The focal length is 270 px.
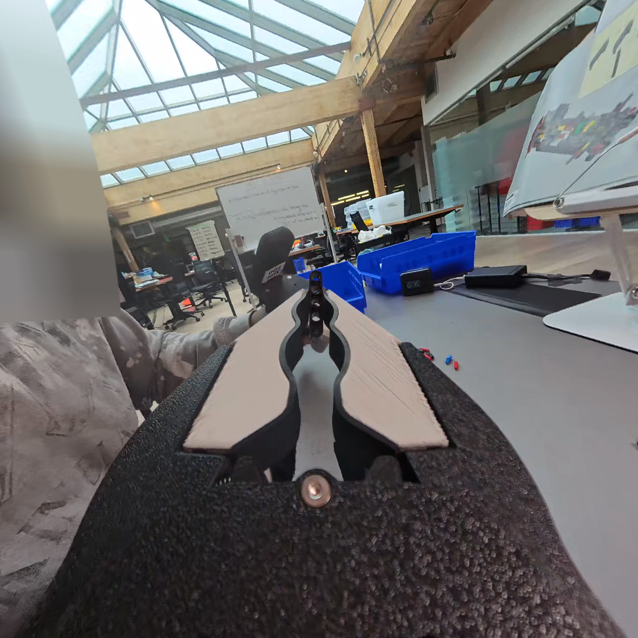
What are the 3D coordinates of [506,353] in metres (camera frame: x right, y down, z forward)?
(0.244, 0.044, 0.349)

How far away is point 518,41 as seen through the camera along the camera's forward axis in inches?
136.46

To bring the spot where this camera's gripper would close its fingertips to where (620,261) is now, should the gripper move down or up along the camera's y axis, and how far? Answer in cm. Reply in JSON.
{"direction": "up", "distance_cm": 6.0}

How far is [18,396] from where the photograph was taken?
0.208 m

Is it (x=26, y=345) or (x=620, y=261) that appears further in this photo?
(x=620, y=261)

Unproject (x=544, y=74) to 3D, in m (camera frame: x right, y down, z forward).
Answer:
(2.915, -3.161, 3.466)

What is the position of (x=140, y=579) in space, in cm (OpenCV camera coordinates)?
(-2.7, 4.0, 4.1)

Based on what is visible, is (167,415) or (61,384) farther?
(61,384)

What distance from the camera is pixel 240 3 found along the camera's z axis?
14.814 ft

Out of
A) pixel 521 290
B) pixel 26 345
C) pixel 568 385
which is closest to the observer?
pixel 26 345

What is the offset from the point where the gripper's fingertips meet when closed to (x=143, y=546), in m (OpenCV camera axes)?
(-0.029, 0.052, -0.108)

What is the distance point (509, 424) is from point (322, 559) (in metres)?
0.273

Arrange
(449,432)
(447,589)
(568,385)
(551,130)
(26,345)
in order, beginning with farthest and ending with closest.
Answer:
(551,130)
(568,385)
(26,345)
(449,432)
(447,589)

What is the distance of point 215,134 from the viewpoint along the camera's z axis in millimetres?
4819

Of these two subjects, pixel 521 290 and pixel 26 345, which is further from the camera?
pixel 521 290

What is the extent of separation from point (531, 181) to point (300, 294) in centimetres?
45.3

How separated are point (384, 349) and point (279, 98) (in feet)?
20.632

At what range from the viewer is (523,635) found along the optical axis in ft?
0.120

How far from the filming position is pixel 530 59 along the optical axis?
3.525 m

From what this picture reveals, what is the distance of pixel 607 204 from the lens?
294mm

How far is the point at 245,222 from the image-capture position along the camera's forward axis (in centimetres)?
248.8

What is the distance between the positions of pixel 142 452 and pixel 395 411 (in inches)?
2.46

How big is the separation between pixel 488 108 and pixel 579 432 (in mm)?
5924

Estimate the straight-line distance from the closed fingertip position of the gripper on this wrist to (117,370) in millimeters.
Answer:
329

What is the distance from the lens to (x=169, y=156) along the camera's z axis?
188.26 inches

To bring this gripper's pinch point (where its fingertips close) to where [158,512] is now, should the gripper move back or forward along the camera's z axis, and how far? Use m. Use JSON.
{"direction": "back", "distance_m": 0.101}

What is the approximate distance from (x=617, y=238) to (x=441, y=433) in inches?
17.76
